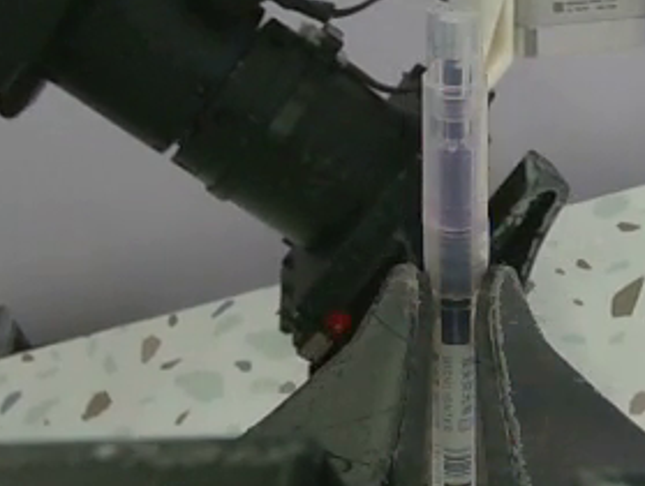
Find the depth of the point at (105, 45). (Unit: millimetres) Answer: Roughly 257 mm.
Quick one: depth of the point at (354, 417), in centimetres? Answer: Somewhere near 9 cm.
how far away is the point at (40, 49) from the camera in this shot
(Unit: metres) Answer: Close to 0.25 m.
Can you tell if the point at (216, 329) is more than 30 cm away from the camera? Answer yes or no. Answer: yes
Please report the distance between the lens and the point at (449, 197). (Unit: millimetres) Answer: 129 mm from the camera.
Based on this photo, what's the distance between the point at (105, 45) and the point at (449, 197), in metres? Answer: Around 0.16 m.
